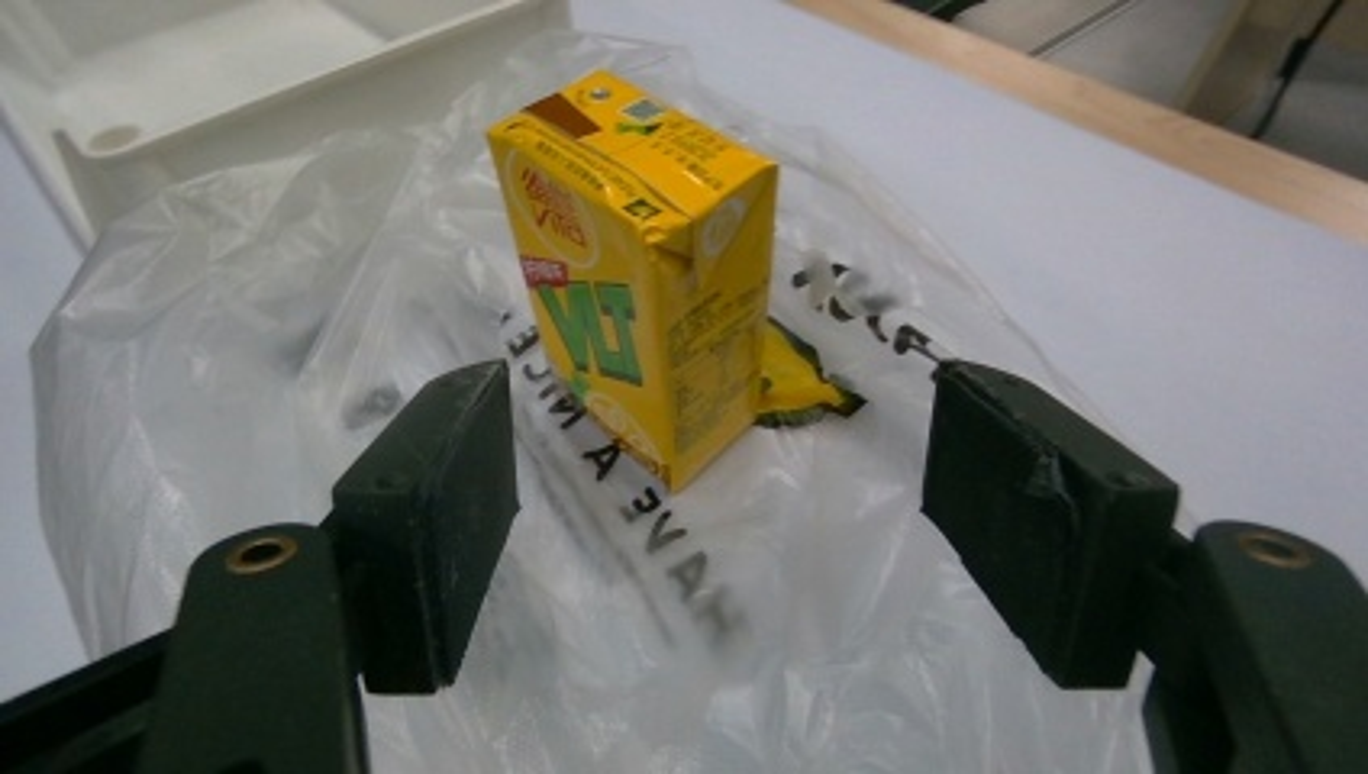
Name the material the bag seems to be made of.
Thin, clear plastic.

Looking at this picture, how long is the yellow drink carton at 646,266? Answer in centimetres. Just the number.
11.7

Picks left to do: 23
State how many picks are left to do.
23 picks

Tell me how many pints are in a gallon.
8 pints

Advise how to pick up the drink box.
Grip its sides gently, without crushing it.

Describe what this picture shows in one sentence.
A yellow drink carton stands on a clear plastic bag with black lettering, between two dark gripper fingers, with a white tray behind it on a pale surface.

